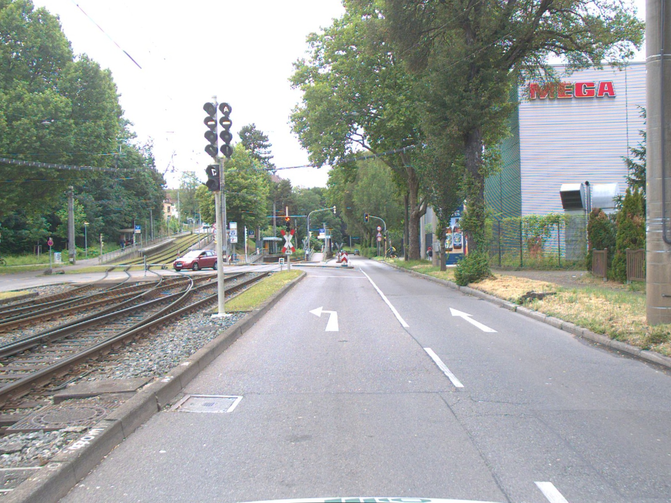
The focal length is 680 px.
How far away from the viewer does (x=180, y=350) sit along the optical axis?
989 centimetres

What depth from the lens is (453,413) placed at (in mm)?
6257

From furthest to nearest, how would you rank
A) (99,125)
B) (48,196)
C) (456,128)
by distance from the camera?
(48,196) → (99,125) → (456,128)

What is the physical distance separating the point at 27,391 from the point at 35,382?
0.18 m

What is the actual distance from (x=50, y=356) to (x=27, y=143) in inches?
1695

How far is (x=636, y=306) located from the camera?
13.3 m

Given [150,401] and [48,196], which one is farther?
[48,196]

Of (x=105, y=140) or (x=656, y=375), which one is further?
(x=105, y=140)

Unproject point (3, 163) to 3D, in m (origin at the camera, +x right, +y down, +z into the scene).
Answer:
(-24.12, -6.10, 49.38)

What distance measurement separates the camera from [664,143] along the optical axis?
11.1m

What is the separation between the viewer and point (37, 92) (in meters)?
53.1

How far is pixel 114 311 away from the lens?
17749mm

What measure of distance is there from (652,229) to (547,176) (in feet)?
114

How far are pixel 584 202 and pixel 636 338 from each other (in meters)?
27.1

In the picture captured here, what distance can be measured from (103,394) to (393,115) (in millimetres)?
38851

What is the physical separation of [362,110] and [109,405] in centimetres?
4173

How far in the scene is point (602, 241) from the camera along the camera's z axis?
85.2ft

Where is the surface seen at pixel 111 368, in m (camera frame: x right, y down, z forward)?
(-2.97, 1.48, 9.01)

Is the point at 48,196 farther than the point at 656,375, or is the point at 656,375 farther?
the point at 48,196

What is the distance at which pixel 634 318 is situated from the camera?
1172 cm

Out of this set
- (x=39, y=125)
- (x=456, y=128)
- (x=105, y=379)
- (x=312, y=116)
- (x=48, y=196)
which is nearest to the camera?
(x=105, y=379)

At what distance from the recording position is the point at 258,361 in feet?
30.3

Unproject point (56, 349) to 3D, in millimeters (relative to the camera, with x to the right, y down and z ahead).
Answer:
(-4598, 1542, 11238)
